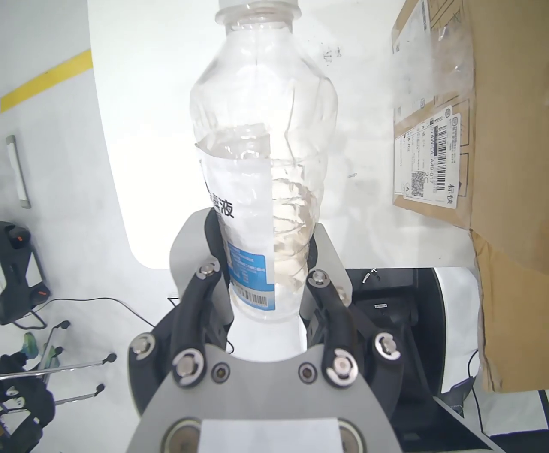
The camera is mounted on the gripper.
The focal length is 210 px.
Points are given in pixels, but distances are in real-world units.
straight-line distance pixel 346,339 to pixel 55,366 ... 254.0 cm
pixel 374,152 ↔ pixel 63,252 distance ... 180.9 cm
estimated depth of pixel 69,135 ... 106.4 cm
